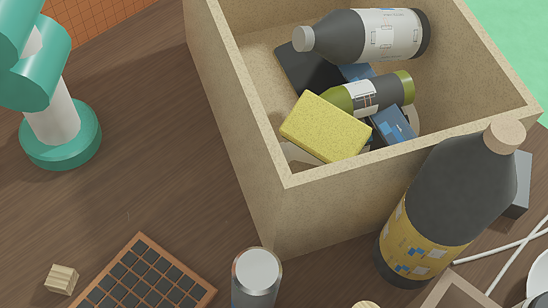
> Estimate depth: the bottle at (366, 35). In inches, please. A rough figure will do.
approximately 25 inches
> Say the depth of the block at (62, 279). In inches, please. A rough figure will do.
approximately 25 inches
> For this image, determine the depth of the point at (48, 54). In inches, please. A rough figure will do.
approximately 24 inches
> Give an estimate of the distance between the point at (38, 134) and the block at (62, 279). In inches, please. A rough figure will do.
approximately 8 inches
> Along the viewing direction, how far away is the point at (38, 134), in inches? A rough figure will do.
approximately 28 inches
> Where along the depth axis is the point at (44, 284), counting from the camera, in inches? A rough figure will do.
approximately 25 inches
> the depth at the point at (457, 261), in inches? A rough figure will do.
approximately 28 inches
> Quick check: how far is the bottle at (366, 35) from the point at (486, 107), in inches? A rough figure will do.
approximately 7 inches
